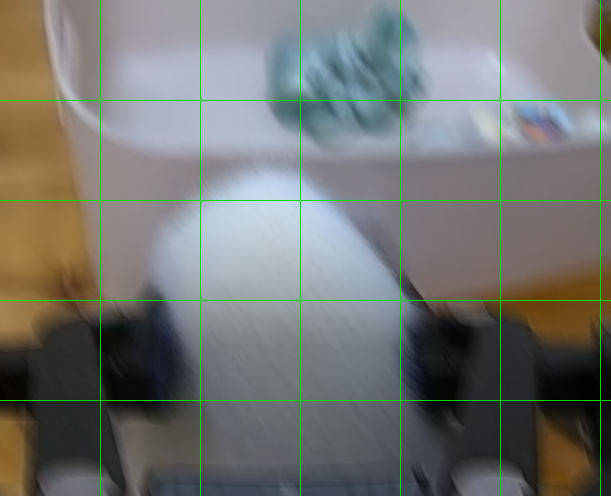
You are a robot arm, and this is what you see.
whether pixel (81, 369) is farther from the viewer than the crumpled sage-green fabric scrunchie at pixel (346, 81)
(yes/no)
no
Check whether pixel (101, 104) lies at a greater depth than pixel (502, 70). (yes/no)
no
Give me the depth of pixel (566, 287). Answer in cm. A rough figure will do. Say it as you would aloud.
thirty-four centimetres
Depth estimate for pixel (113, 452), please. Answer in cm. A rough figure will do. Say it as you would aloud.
seven centimetres
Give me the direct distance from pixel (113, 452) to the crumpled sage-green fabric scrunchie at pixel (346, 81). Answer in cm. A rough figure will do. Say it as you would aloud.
thirty-two centimetres
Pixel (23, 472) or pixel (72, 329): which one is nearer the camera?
pixel (72, 329)
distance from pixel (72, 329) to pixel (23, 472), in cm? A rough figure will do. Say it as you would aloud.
seventeen centimetres
